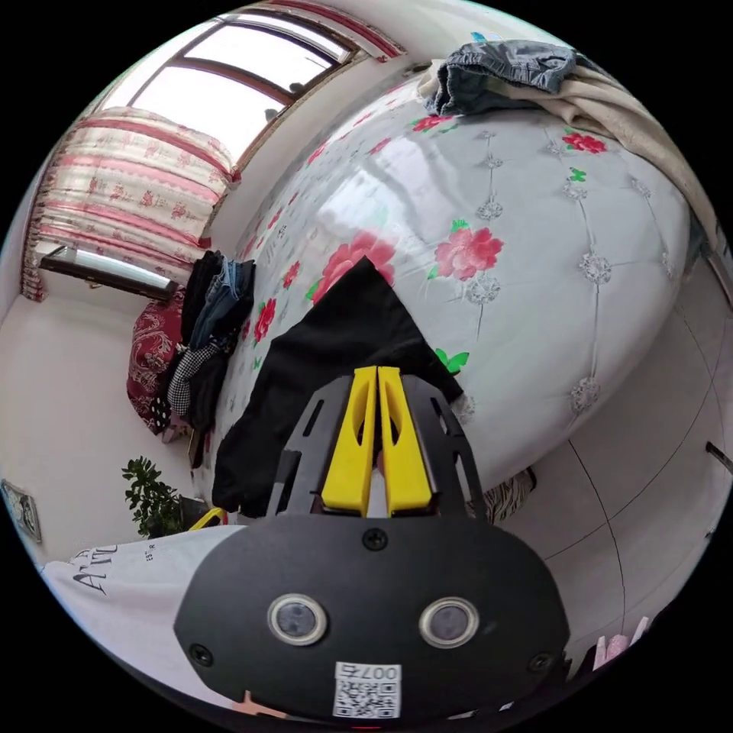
what depth is the spot at x=462, y=359 at
Measure in centimeters. -> 17.4 cm
what depth is the spot at x=283, y=287 at
Measure in centimeters. -> 48.7 cm
what depth is the spot at x=205, y=221 at
Measure in centimeters. -> 102.8 cm
